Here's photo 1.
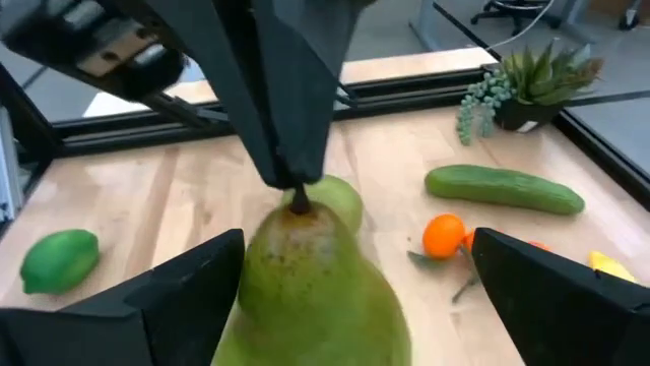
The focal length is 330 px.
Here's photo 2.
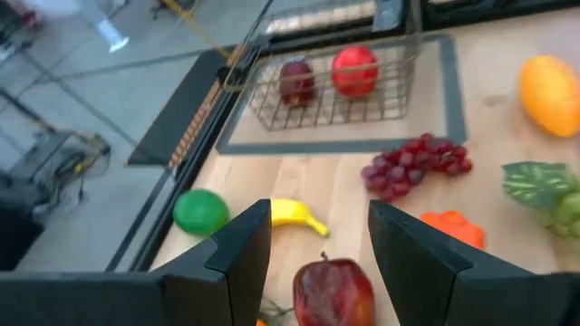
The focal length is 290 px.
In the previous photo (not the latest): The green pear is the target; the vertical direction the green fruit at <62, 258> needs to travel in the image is up.
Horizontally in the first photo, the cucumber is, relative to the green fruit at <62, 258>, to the right.
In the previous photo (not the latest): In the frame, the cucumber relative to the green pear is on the right.
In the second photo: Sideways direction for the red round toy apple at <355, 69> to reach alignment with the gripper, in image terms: left.
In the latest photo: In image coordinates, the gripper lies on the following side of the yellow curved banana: right.
